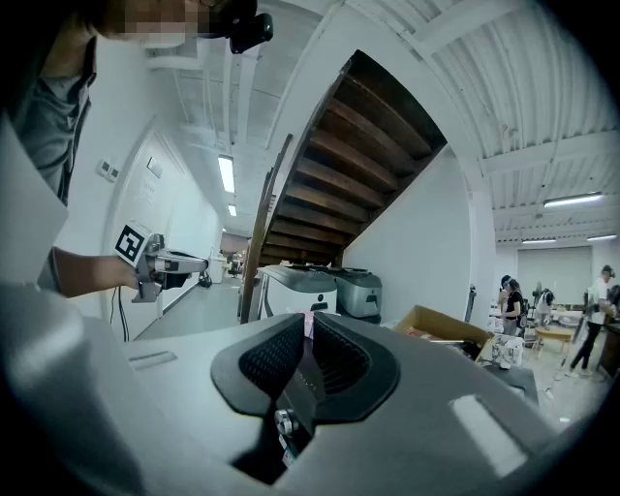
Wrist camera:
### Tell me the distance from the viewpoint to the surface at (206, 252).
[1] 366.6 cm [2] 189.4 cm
1

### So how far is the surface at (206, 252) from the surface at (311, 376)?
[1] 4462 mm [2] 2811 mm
1

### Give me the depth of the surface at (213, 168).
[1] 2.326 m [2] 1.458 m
1

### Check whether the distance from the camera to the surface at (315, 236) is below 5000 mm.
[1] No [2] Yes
2

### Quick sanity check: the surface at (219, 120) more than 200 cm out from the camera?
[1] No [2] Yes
1

